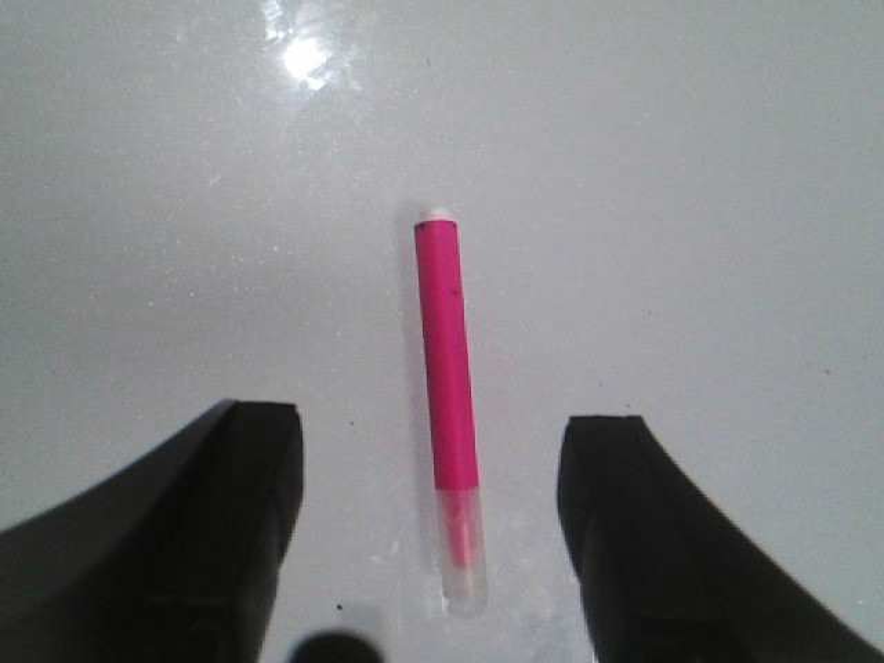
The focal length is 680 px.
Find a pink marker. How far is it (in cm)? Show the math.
Location: (464, 586)
Endpoints: (435, 210), (467, 613)
Size in the image = √((467 − 435)² + (613 − 210)²) = 404 px
Physical size ≈ 14.1 cm
Distance from the camera = focal length × physical size ÷ size in the image = 680 × 14.1 ÷ 404 = 23.7 cm
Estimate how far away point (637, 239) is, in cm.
26.0
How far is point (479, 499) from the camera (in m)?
0.237
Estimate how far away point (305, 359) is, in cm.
24.3
